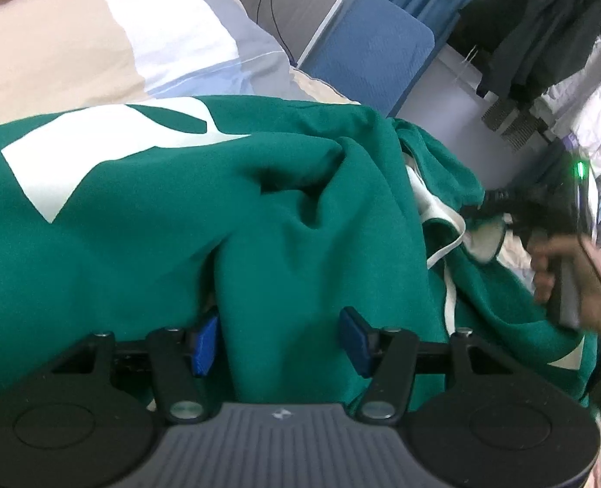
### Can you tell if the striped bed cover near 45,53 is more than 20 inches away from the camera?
No

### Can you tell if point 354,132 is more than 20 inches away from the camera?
No

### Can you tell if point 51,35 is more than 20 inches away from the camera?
No

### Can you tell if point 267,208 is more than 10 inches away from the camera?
No

